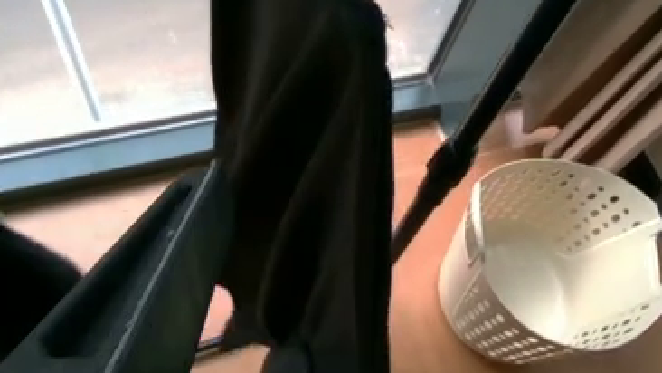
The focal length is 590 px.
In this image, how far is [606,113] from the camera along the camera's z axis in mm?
1293

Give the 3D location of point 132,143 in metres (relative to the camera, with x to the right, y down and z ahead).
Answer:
(-0.428, -0.092, 1.353)

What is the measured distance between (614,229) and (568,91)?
1.174 ft

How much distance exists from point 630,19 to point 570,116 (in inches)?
14.09

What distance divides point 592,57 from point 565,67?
9.5 cm

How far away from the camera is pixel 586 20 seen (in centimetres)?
123.2

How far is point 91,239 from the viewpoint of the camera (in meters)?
1.257

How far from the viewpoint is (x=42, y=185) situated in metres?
1.275

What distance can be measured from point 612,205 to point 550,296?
0.859 feet

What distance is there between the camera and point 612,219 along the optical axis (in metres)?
1.181

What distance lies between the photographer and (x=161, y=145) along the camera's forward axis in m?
1.360

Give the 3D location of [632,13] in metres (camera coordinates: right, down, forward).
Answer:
(0.596, -0.345, 1.109)

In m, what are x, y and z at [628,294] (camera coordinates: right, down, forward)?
(0.594, 0.216, 1.106)

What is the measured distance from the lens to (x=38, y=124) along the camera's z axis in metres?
1.338

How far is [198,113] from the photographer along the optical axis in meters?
1.426

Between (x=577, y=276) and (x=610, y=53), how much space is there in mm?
493

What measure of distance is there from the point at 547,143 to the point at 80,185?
112.6cm

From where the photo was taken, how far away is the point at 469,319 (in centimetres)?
116.6
